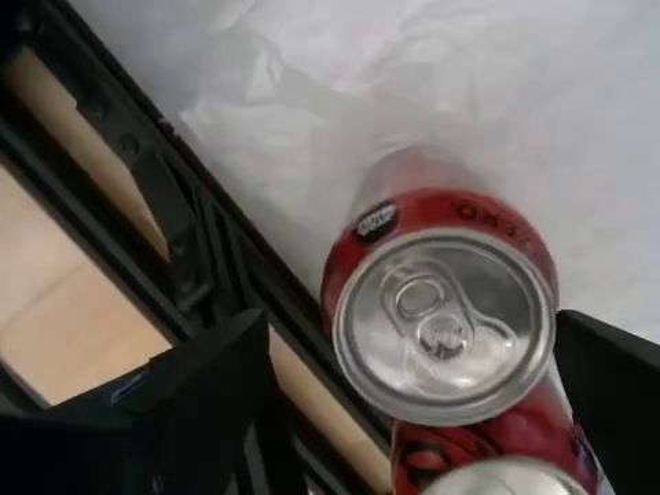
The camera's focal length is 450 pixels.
For this image, determine the depth of the black frame rail at column 175, row 234.
[a] 58mm [b] 133mm [c] 201mm [d] 87mm
c
Say how far pixel column 461, row 270 is from the black frame rail at column 175, row 234.
[a] 136mm [b] 93mm
a
How far is pixel column 263, row 154 from me, looking through this camera?
[a] 230mm [b] 125mm
a
Camera-to-upright red can at column 440, row 323 range?
[a] 118mm [b] 53mm [c] 79mm
a
